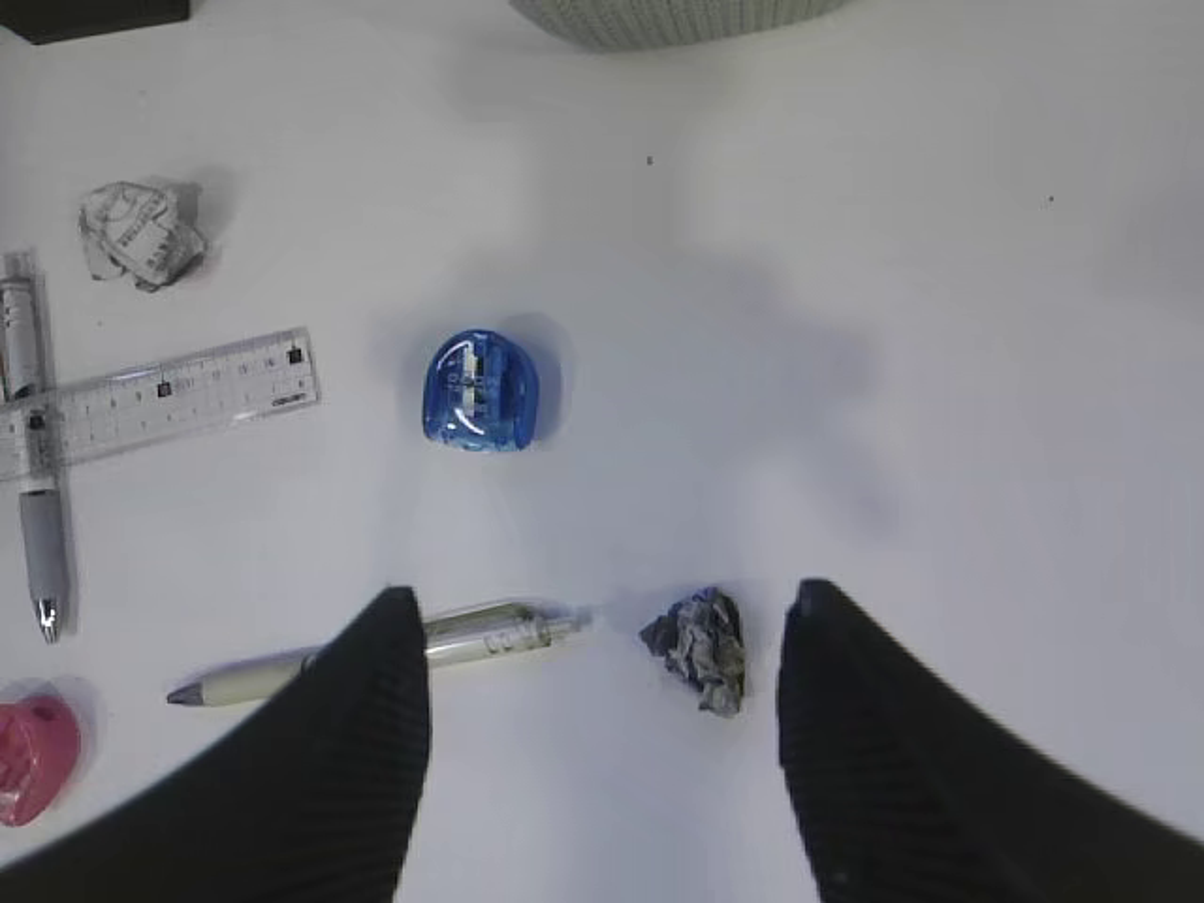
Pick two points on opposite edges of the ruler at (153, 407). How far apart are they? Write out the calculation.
Real span ≈ 2.9 cm
Edges: (143, 365), (162, 440)
Apparent span = √((162 - 143)² + (440 - 365)²) = 77 px
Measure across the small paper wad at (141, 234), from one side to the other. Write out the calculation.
Real span ≈ 3.2 cm
Edges: (132, 276), (151, 189)
Apparent span = √((151 - 132)² + (276 - 189)²) = 89 px
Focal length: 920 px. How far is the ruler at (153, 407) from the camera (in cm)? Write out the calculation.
Depth = focal length × real span / apparent span = 920 × 2.9 / 77 = 34.6 cm
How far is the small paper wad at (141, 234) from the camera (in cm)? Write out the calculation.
Depth = focal length × real span / apparent span = 920 × 3.2 / 89 = 33.1 cm
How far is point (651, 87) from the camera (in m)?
0.321
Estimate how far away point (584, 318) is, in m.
0.316
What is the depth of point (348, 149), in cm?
34.2
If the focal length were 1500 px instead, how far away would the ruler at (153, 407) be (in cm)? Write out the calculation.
Depth = focal length × real span / apparent span = 1500 × 2.9 / 77 = 56.5 cm
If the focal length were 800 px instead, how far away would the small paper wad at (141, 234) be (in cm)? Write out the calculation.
Depth = focal length × real span / apparent span = 800 × 3.2 / 89 = 28.8 cm
